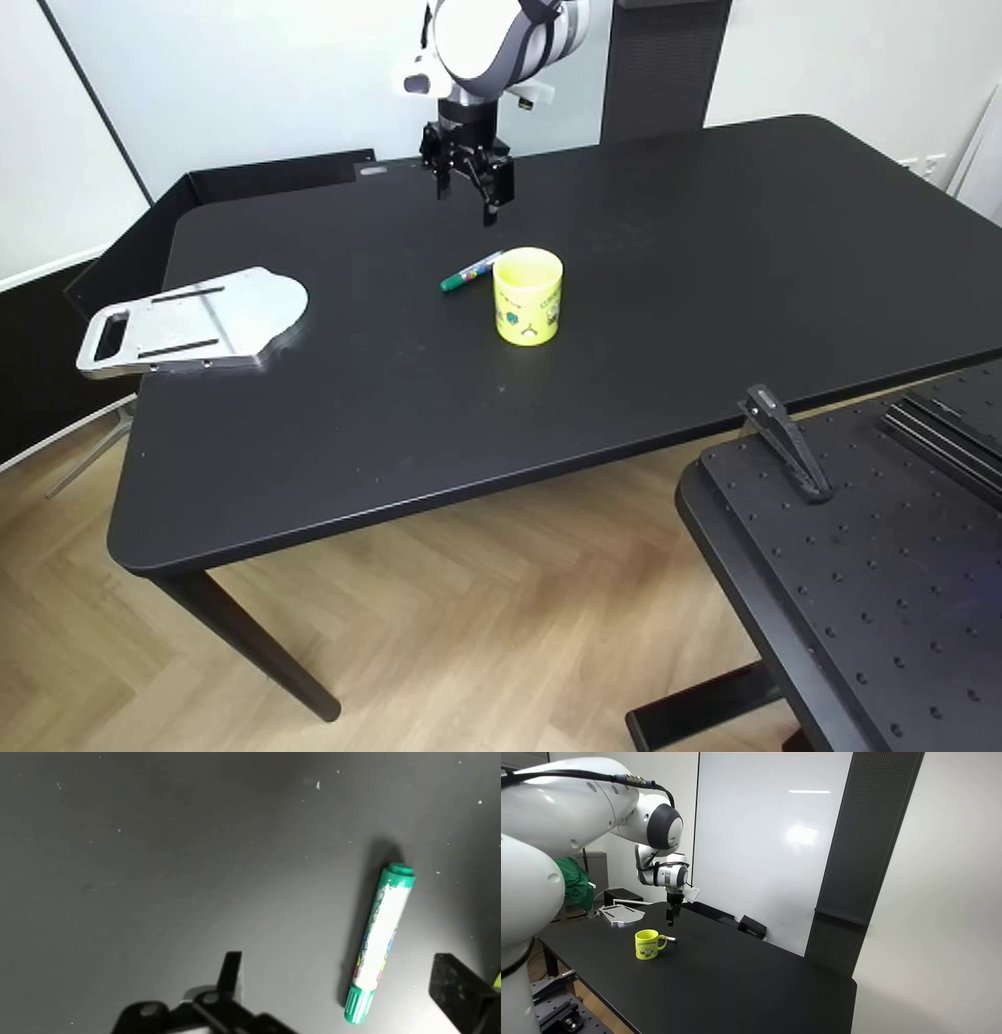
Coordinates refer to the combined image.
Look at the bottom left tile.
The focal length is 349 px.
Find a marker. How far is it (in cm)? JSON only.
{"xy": [380, 935], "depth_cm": 22.3}
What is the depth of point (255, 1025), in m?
0.094
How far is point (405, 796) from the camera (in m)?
0.205
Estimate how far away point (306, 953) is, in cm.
25.1
